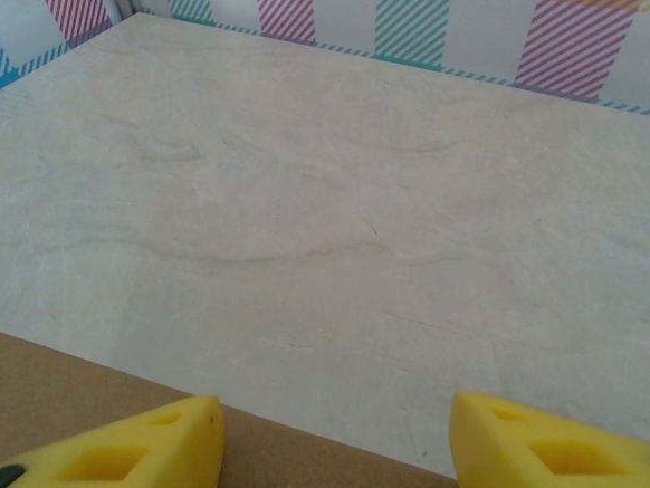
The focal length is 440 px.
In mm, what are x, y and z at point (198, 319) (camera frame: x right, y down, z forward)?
(-89, 53, 308)

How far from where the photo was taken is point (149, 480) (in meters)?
0.06

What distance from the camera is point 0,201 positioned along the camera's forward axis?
1.330 feet

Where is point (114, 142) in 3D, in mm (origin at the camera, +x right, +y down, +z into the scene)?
(-218, -105, 455)

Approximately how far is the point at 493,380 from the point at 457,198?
16.1cm

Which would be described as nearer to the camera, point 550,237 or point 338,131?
point 550,237

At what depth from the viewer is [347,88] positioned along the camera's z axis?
49.3cm

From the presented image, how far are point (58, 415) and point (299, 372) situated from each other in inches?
6.75

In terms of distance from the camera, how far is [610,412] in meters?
0.25

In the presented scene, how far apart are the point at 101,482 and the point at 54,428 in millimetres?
72

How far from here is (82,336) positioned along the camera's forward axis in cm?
30.5

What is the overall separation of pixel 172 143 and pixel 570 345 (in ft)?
1.29

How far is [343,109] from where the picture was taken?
18.32 inches

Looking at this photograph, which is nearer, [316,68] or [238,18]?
[316,68]

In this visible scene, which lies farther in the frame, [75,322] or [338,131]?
[338,131]

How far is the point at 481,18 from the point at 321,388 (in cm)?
42.3

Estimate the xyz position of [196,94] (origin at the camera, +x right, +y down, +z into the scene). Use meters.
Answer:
(-0.148, -0.172, 0.507)

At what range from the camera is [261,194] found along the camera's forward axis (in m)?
0.39

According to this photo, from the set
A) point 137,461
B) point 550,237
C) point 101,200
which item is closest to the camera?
point 137,461

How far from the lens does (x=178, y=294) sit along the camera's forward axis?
1.063ft

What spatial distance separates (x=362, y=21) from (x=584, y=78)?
0.26m

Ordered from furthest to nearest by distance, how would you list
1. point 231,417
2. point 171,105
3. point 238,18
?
point 238,18, point 171,105, point 231,417

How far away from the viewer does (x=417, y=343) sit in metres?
0.28
